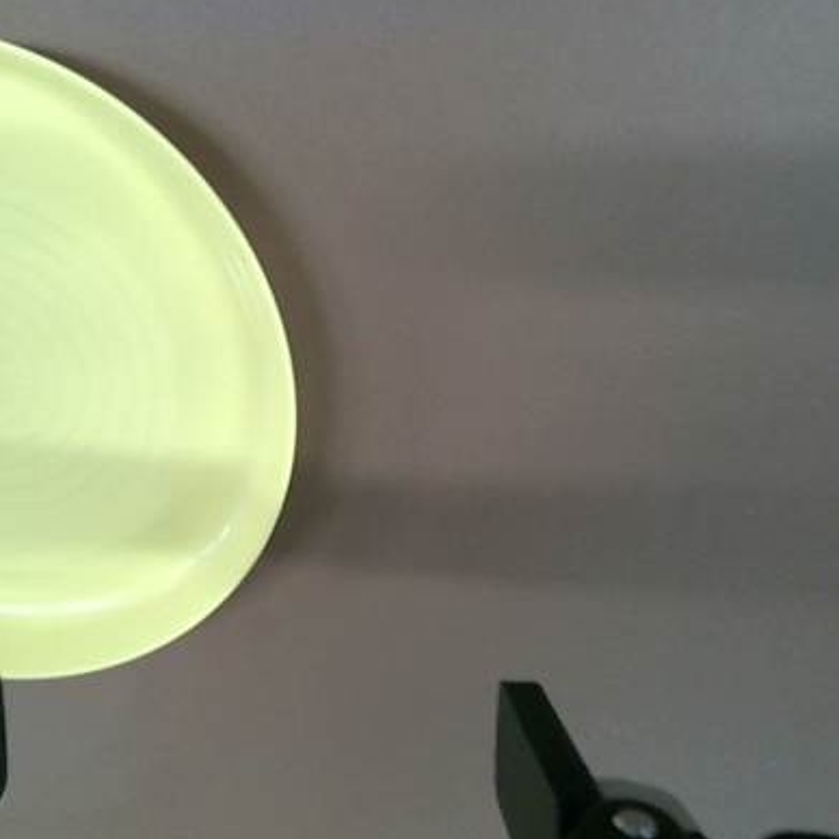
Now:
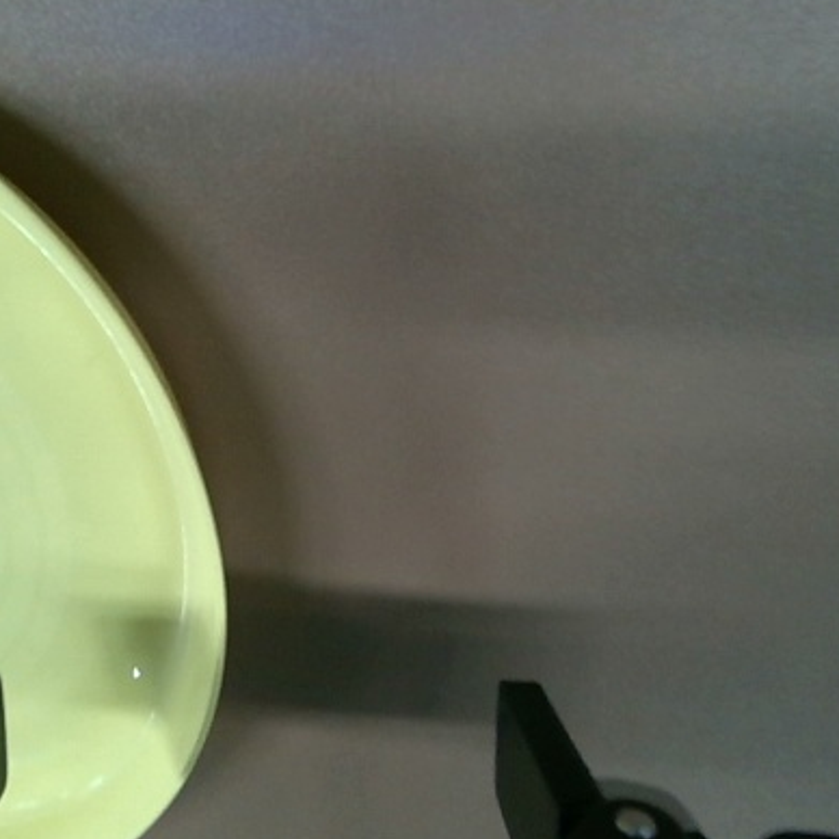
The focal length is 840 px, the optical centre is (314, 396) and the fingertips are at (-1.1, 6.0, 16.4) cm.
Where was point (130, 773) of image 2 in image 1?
[196, 590]
